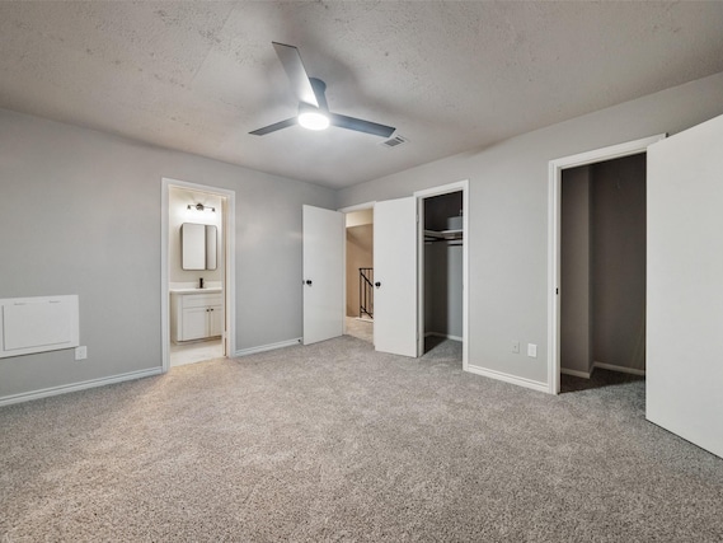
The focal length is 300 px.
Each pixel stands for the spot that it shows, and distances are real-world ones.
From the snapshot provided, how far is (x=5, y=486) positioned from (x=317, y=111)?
2.70 m

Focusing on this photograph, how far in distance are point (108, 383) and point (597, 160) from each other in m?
4.98

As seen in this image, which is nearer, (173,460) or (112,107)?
(173,460)

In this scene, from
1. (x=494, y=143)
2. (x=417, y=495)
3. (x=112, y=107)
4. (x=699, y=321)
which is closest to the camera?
(x=417, y=495)

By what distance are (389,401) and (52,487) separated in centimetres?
207

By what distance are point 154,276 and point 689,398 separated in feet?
15.4

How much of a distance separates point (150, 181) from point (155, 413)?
7.74 ft

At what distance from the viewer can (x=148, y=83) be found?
2243 millimetres

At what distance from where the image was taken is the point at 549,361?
2.71 m

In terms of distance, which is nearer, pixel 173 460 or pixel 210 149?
pixel 173 460

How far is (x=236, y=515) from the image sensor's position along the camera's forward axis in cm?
143

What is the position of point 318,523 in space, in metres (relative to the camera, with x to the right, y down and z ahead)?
(-0.19, 1.12, 1.37)

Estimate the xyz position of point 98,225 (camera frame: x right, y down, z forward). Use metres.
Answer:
(-2.54, -0.45, 3.10)

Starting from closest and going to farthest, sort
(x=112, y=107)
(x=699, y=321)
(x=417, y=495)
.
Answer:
(x=417, y=495)
(x=699, y=321)
(x=112, y=107)

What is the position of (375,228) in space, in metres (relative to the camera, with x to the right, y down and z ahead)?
(0.21, -0.61, 4.28)

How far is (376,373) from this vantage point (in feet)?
10.9

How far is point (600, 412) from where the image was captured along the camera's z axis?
2298 millimetres

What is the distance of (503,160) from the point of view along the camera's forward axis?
3.05 metres

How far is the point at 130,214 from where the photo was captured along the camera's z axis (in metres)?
3.27

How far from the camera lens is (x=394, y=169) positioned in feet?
13.4

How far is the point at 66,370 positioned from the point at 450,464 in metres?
3.45

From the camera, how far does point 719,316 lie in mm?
1705
